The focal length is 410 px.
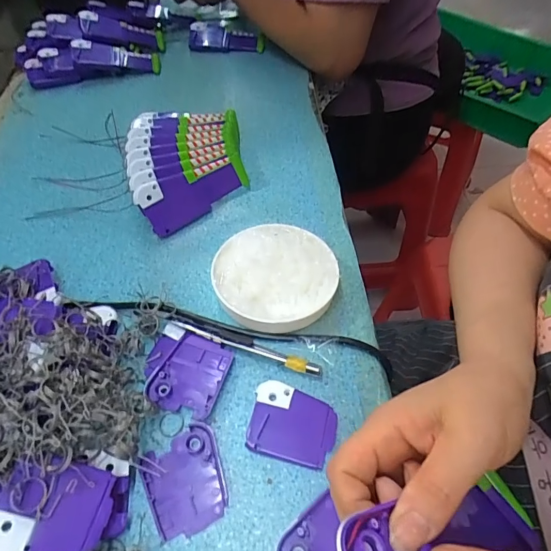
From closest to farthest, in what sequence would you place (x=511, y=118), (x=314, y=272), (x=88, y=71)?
(x=314, y=272) < (x=88, y=71) < (x=511, y=118)

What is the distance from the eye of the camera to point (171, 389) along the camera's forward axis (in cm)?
31.0

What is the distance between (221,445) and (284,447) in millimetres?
45

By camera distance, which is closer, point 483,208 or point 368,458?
point 368,458

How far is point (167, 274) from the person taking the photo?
0.383m

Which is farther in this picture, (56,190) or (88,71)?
(88,71)

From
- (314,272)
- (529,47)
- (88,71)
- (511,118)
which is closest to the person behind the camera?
(314,272)

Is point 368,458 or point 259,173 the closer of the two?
point 368,458

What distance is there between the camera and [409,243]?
1.031 meters

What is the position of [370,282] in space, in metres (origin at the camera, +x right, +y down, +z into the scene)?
(0.257, 0.019, 1.106)

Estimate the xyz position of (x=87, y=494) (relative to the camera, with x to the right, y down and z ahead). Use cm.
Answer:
(-11.3, 13.2, 24.6)

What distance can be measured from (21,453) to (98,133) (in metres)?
0.403

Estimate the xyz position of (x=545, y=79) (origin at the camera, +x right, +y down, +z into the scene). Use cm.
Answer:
(70.4, -51.1, 106.5)

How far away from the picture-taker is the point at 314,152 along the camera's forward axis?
1.635 feet

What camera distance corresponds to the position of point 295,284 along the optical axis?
35.8cm

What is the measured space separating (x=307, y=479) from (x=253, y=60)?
0.601 meters

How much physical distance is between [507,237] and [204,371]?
26.3cm

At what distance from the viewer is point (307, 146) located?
501mm

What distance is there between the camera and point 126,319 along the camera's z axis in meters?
0.346

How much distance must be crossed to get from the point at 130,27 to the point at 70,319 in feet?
1.774

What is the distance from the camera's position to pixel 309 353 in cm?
33.0

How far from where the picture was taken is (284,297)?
35.6cm

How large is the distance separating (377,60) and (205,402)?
586 mm
